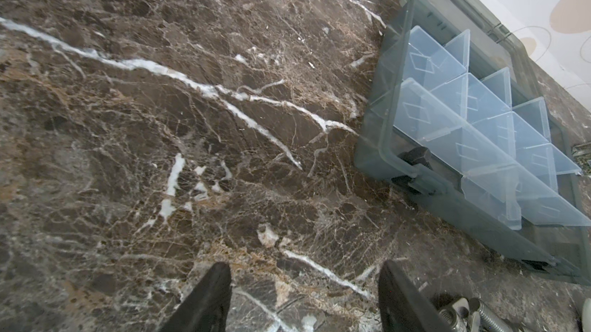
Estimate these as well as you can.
Question: Distance from the end of the fingers to the silver screw located at <501, 330>, please. Use cm. Digits only.
Answer: 25.2

Question: Lateral offset, tool tip to the grey organizer box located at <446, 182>? Use cm.
Answer: right: 11.8

Question: Forward gap along the gripper's pointing direction between gripper tips and the grey organizer box? Use cm. Digits only.
Answer: 9.8

